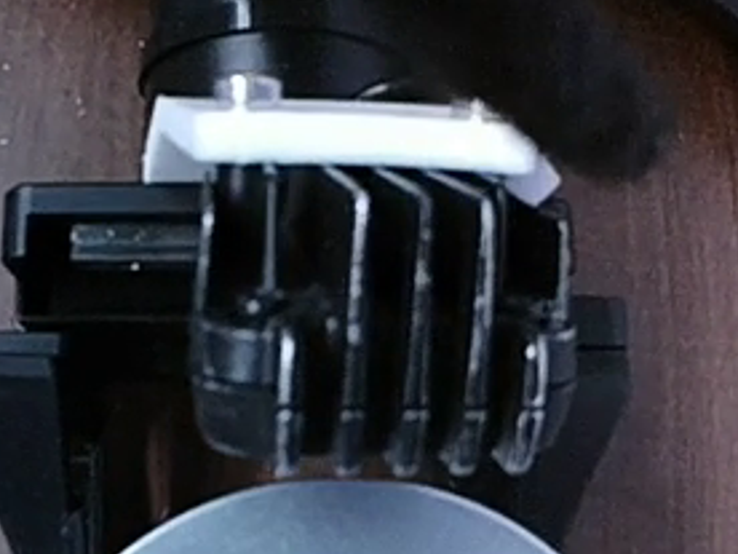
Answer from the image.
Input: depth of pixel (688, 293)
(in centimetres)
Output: 24.0
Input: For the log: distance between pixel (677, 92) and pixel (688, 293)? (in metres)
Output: 0.063
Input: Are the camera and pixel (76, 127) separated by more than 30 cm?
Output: No
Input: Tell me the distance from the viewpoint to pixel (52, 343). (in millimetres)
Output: 141
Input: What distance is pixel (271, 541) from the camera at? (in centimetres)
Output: 9.6
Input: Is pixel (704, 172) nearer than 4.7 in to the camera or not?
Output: No
